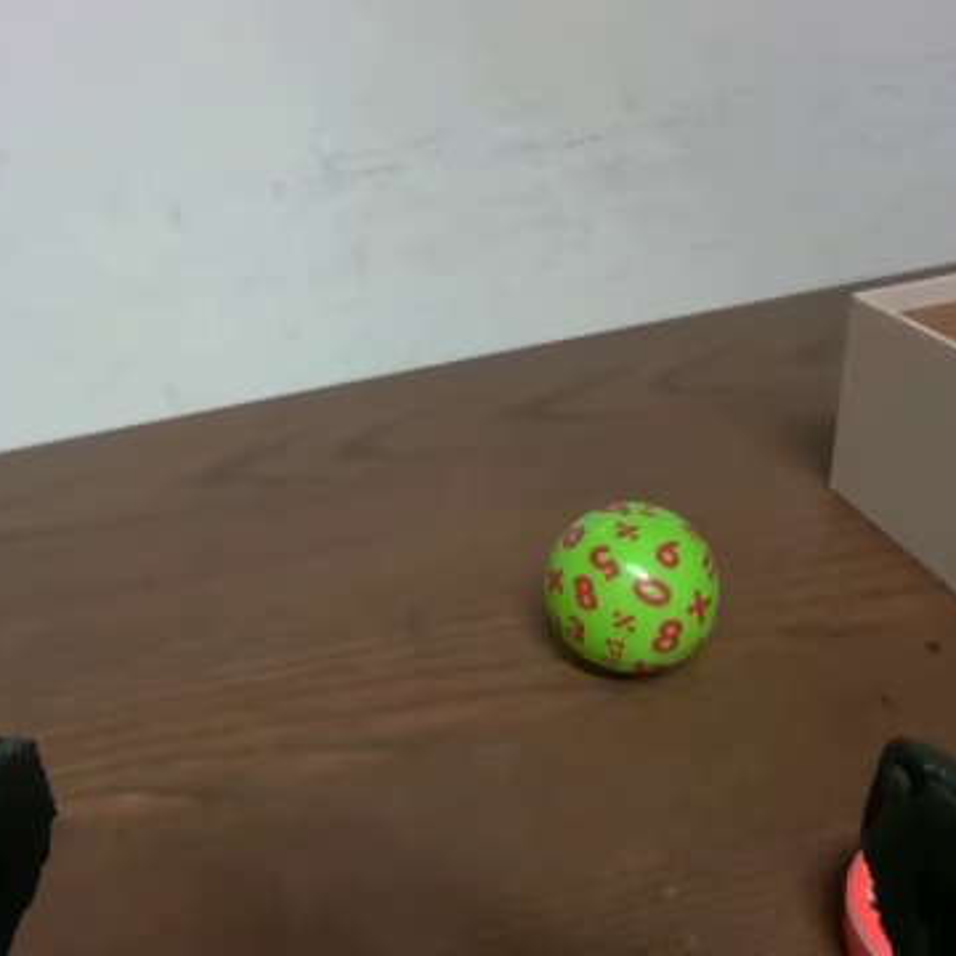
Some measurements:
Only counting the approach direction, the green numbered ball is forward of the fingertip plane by 19.2 cm.
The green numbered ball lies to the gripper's right.
